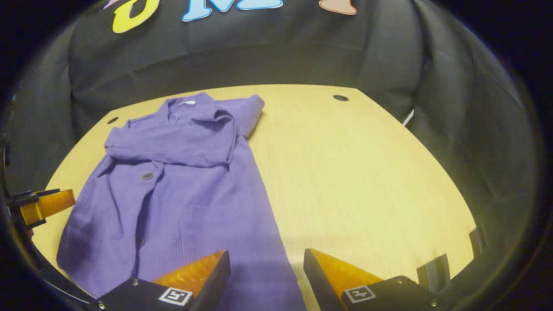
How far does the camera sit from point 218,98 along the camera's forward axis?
0.554m

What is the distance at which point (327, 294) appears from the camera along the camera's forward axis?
0.071 m

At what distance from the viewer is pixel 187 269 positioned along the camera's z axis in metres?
0.091

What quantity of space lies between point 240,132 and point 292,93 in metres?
0.358

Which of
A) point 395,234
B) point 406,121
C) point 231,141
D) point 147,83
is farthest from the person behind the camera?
point 406,121

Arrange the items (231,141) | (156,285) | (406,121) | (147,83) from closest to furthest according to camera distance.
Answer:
1. (156,285)
2. (231,141)
3. (147,83)
4. (406,121)

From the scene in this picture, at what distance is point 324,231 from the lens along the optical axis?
8.21 inches

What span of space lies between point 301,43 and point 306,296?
750mm

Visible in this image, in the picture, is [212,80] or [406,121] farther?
[406,121]

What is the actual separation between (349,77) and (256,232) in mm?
733

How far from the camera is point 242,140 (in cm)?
30.0

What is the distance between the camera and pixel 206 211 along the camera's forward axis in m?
0.209

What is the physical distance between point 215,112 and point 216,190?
14.7cm

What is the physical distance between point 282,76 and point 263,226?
620 millimetres

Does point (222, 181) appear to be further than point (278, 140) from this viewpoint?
No

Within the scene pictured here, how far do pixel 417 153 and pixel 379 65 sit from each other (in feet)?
1.520

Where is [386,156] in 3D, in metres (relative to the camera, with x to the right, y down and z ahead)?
(0.234, -0.003, 0.335)

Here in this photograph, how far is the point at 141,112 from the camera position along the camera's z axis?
514 mm

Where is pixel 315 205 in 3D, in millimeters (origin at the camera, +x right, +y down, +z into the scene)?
(55, 78, 241)

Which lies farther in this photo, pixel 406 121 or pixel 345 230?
pixel 406 121

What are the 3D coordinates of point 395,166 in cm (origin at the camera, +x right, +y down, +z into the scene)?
(24.1, 2.0, 30.9)

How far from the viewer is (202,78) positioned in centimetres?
59.5

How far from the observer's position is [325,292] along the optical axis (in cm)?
7.6
